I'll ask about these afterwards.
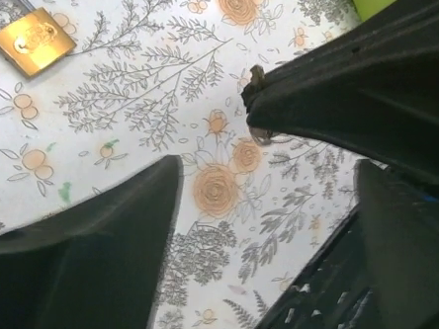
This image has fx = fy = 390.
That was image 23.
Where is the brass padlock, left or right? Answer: left
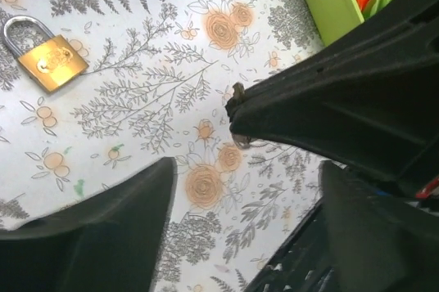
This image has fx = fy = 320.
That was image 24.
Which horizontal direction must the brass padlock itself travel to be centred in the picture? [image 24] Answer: right
